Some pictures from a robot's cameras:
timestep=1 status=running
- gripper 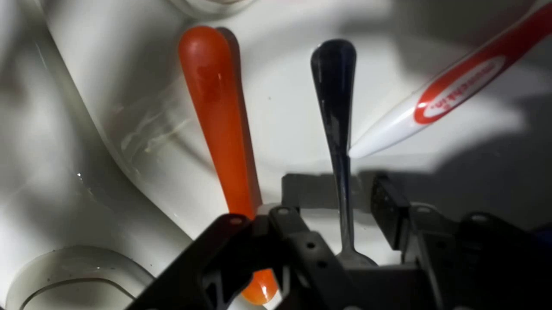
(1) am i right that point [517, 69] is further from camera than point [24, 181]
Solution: No.
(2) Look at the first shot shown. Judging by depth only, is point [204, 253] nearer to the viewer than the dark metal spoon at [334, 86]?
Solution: Yes.
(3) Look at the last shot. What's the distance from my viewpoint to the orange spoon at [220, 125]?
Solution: 15.2 centimeters.
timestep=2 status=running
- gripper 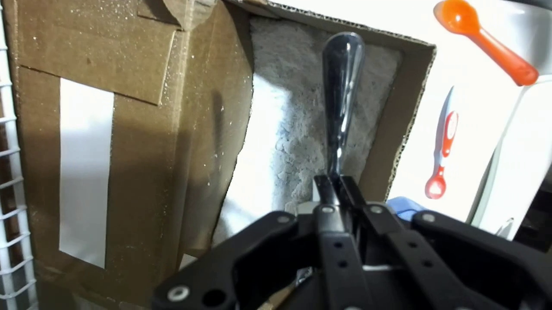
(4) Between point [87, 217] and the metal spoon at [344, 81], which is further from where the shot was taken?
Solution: Point [87, 217].
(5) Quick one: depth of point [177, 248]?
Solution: 28.2 centimeters.
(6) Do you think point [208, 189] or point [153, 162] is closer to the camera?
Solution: Point [153, 162].
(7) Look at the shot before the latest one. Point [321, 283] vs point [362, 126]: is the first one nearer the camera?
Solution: Yes.
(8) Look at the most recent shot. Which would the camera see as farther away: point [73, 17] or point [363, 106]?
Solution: Point [363, 106].
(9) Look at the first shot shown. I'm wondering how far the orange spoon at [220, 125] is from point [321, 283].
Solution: 9.5 centimeters.
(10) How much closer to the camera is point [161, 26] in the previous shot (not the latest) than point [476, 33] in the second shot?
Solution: 25.7 centimeters.
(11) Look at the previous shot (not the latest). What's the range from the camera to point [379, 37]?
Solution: 13.6 centimeters.
